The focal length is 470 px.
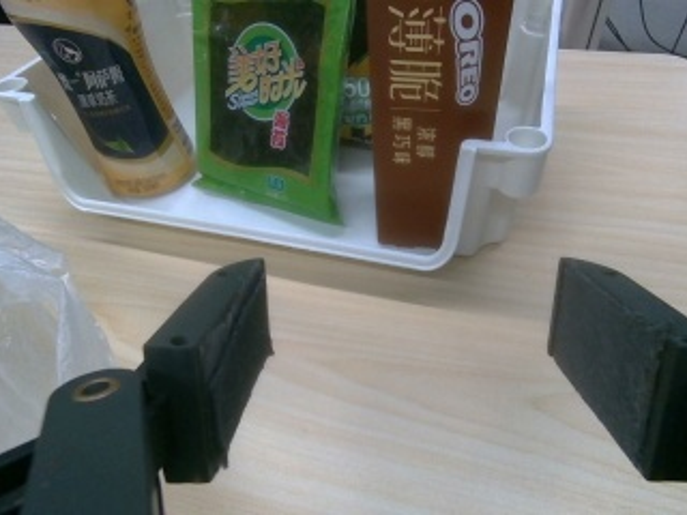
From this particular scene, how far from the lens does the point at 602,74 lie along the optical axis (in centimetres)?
37.2

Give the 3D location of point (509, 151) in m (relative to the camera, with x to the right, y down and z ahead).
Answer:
(0.067, -0.042, 0.183)

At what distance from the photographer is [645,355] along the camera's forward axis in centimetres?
6.9

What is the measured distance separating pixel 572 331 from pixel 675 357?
28 mm

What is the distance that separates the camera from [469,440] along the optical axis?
0.615 feet

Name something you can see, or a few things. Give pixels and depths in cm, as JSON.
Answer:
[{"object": "green packet", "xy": [273, 97], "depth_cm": 26.1}, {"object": "brown box", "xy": [430, 108], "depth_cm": 19.5}, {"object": "bottle", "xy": [97, 86], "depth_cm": 25.9}, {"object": "white tray", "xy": [494, 172], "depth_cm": 19.3}]

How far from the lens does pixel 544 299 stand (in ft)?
0.755

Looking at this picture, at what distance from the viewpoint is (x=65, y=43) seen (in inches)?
9.55

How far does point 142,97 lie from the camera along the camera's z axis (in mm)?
274

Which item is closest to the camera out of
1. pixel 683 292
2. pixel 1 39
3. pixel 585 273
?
pixel 585 273

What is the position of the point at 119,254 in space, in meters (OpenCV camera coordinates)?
(-0.132, -0.002, 0.283)

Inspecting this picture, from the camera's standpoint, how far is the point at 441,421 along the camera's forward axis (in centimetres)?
19.4

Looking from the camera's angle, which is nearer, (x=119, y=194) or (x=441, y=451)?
(x=441, y=451)

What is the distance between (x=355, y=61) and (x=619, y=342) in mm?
225

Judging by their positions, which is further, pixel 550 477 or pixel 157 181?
pixel 157 181

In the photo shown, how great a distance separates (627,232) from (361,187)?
158 mm

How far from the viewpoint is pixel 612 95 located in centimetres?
35.0

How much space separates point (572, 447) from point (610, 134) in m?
0.234
